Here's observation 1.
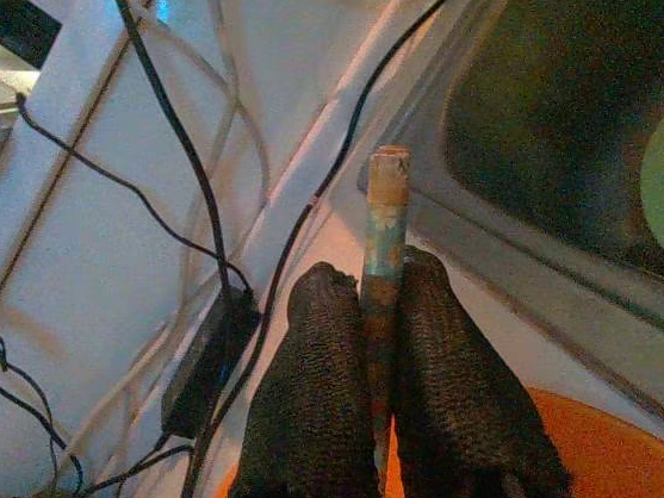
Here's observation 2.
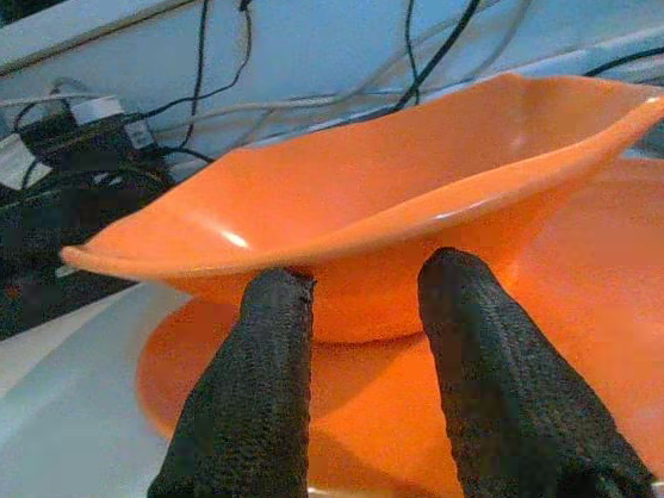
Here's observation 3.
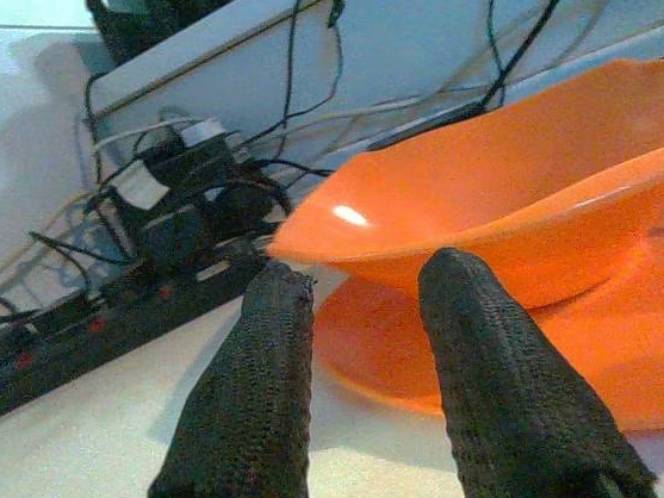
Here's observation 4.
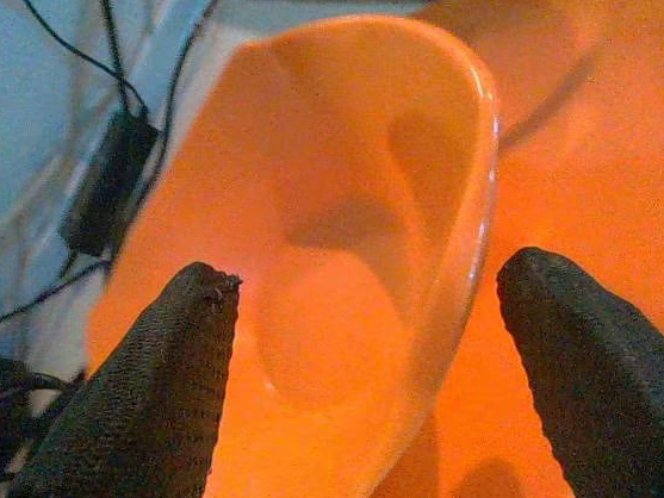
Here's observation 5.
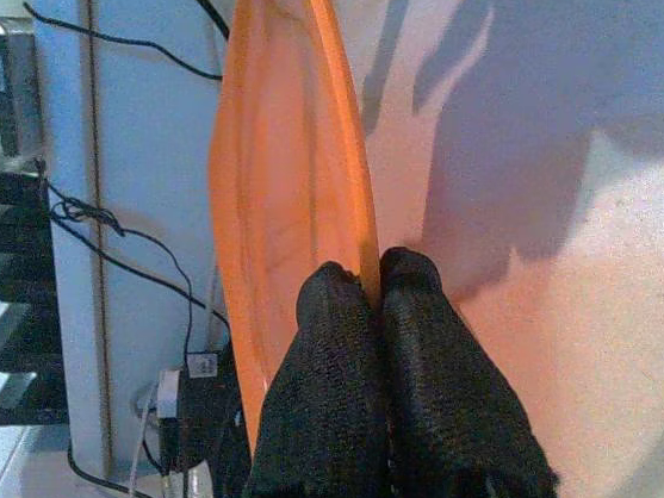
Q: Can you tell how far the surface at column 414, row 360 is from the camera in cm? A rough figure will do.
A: 7 cm
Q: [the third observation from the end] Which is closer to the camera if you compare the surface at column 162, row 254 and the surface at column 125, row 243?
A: the surface at column 162, row 254
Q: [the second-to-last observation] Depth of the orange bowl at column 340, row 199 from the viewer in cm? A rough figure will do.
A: 22 cm
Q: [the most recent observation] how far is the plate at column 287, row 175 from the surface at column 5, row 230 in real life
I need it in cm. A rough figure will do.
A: 46 cm
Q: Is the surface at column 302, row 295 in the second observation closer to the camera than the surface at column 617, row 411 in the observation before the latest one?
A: nope
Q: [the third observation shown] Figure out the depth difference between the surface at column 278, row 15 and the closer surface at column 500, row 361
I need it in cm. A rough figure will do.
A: 47 cm
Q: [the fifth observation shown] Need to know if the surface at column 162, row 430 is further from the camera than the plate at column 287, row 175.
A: yep
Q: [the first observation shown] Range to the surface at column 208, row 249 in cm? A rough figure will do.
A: 43 cm
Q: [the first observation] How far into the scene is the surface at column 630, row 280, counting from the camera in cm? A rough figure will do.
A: 16 cm
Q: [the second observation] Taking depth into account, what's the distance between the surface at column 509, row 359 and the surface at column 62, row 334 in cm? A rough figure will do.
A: 30 cm
